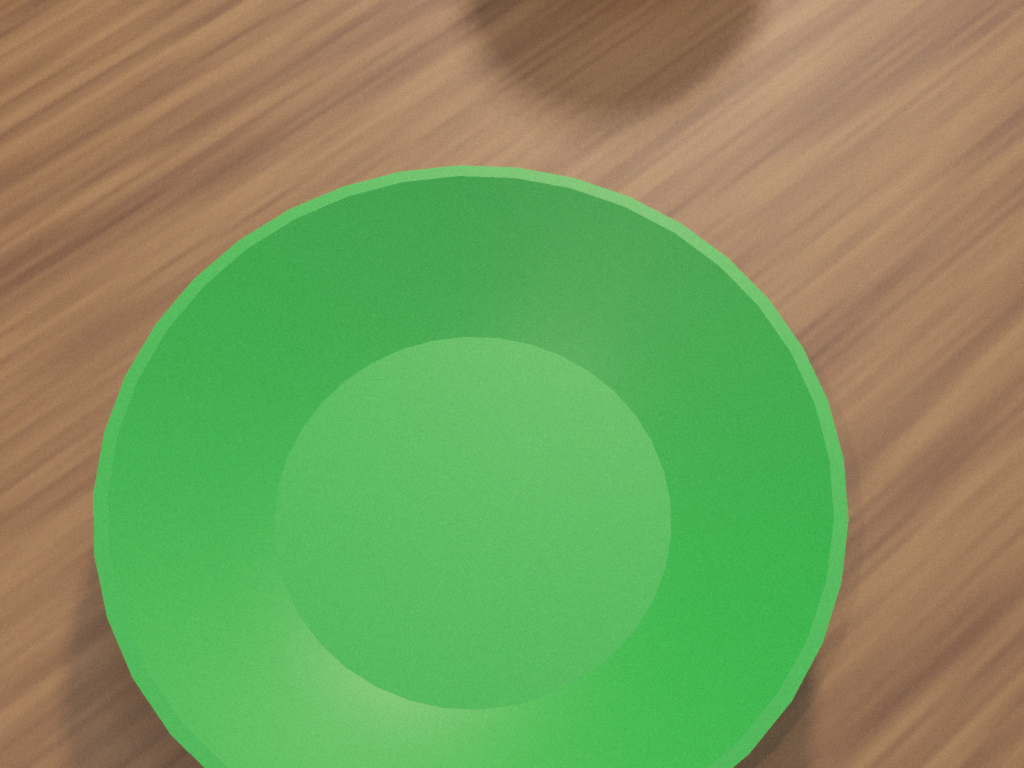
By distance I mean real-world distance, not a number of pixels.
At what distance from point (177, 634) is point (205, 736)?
2.4 centimetres

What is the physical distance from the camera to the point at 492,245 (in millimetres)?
331

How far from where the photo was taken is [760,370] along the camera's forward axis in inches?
12.27

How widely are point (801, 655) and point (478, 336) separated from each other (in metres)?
0.107

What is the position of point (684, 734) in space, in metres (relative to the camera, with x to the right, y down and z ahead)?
(0.034, 0.069, 0.277)

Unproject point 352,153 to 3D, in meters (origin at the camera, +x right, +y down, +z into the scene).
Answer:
(-0.041, -0.059, 0.360)

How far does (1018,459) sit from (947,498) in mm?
20

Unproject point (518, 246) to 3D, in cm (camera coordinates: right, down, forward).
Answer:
(0.2, -3.2, 33.0)

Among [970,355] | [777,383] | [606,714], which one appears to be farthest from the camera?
[970,355]

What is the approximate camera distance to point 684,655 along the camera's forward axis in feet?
0.961

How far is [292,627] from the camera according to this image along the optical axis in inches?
11.78

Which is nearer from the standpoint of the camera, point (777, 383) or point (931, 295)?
point (777, 383)

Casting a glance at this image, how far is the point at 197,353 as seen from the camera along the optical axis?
312mm

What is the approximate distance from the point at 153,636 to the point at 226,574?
2.4 centimetres

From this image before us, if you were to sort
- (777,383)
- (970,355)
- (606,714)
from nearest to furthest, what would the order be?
(606,714)
(777,383)
(970,355)

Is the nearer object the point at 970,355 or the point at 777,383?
the point at 777,383

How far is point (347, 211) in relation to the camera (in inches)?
12.80

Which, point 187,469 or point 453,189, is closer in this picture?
point 187,469

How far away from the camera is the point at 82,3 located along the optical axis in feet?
1.247

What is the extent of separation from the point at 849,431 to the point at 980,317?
47mm

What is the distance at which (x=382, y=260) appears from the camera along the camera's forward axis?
329 millimetres

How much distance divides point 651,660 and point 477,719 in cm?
3.8

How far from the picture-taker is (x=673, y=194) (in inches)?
14.01
